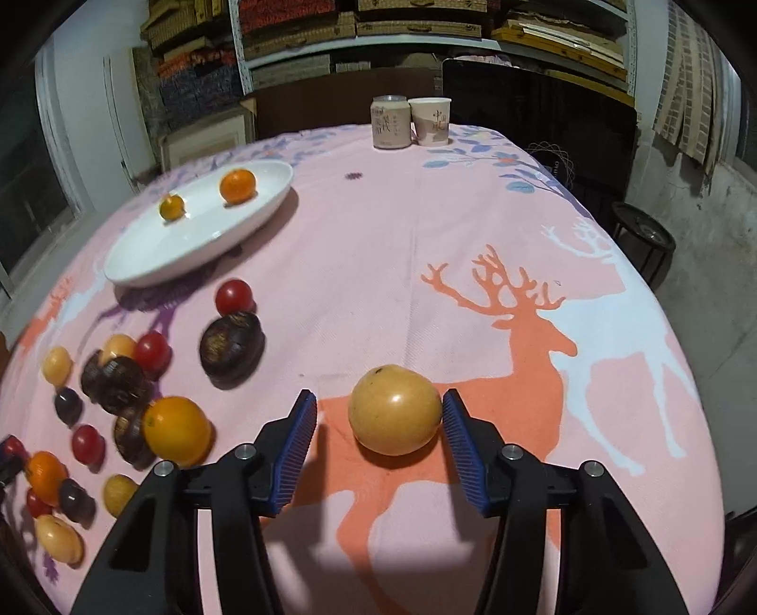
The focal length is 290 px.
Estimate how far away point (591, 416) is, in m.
0.124
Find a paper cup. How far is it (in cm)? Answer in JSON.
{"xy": [429, 121], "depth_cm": 38.5}
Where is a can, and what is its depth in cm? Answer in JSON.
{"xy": [391, 121], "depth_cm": 38.0}
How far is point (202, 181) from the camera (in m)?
0.343
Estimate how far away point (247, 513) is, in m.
0.052
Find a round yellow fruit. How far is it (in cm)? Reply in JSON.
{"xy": [395, 417], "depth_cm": 10.6}
